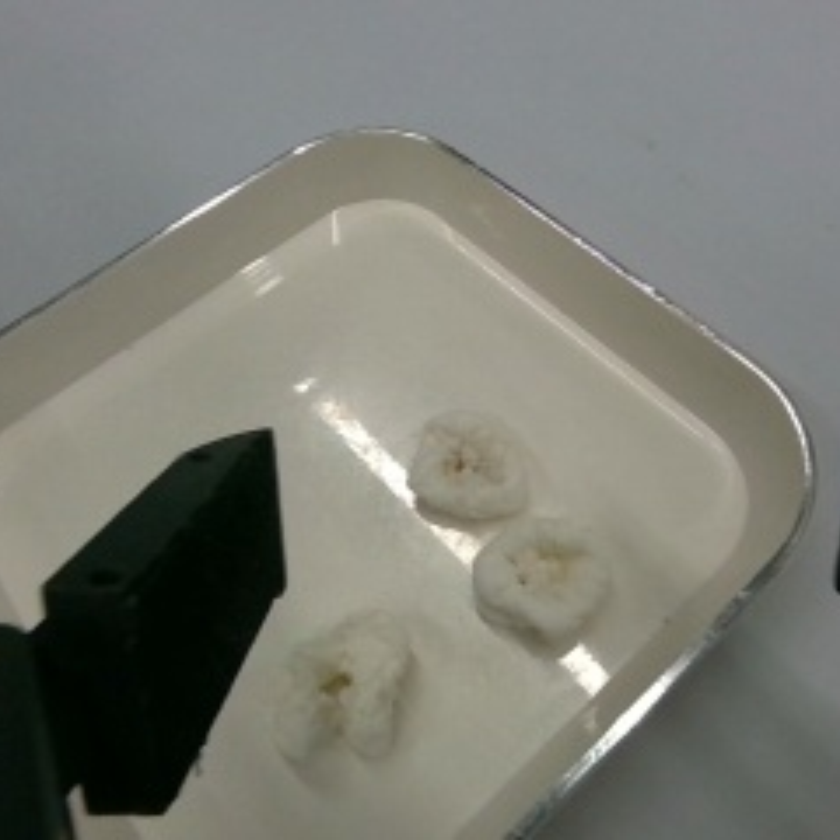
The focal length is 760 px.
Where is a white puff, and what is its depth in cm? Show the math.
Location: (463, 477)
Opposite edges: (416, 454), (526, 476)
Span in pixels = sqrt((526 - 416)^2 + (476 - 454)^2) = 112 px
Physical span ≈ 2.3 cm
Distance from the camera = focal length * physical span / span in pixels = 760 * 2.3 / 112 = 15.6 cm
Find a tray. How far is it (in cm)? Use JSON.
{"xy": [365, 295], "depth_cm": 18.6}
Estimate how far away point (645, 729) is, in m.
0.13
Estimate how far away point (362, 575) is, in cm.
14.8
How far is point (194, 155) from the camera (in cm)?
22.3
